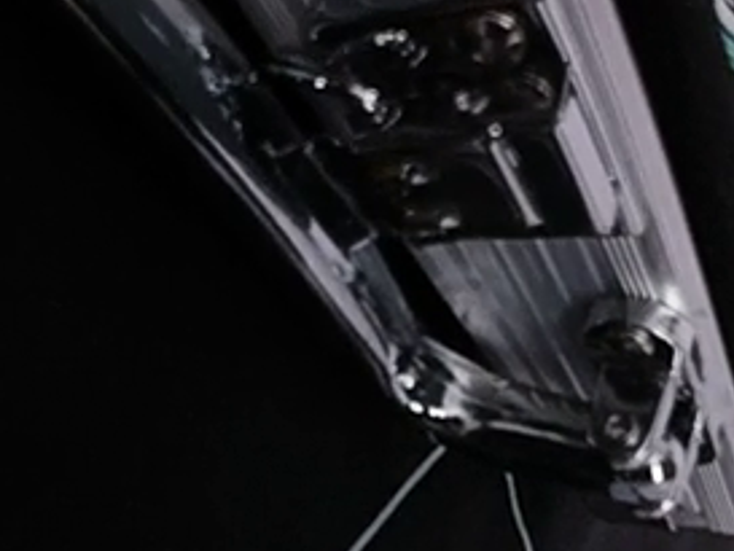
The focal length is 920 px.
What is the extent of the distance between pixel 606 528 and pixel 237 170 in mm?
137

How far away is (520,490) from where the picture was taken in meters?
0.149

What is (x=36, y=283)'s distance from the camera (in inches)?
2.87

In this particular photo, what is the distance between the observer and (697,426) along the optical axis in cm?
10.4

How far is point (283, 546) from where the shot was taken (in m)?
0.100

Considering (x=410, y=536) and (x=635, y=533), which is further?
(x=635, y=533)

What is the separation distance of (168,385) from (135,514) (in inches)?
0.49

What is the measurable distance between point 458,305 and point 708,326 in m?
0.030

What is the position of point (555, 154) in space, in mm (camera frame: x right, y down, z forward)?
(14, -9, 69)

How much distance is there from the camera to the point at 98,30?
0.071 metres

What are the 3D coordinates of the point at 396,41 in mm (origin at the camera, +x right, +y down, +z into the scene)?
(2, -19, 71)

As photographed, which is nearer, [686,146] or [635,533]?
[686,146]

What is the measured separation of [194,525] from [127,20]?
48 mm

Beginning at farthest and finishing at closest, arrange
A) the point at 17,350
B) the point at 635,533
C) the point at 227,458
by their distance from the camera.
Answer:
the point at 635,533 > the point at 227,458 > the point at 17,350

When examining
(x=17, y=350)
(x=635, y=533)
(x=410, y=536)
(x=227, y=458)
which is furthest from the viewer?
(x=635, y=533)

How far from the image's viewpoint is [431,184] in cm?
7.6

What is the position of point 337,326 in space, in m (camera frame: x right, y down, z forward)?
(-0.003, 0.005, 0.099)

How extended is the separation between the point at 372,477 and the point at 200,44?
0.199 ft

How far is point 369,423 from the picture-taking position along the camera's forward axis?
0.113 meters

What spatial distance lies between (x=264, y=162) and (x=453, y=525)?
0.232 feet

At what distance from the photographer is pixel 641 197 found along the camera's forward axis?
8.1 centimetres

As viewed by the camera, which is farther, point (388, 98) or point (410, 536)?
point (410, 536)

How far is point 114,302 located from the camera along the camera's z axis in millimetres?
80
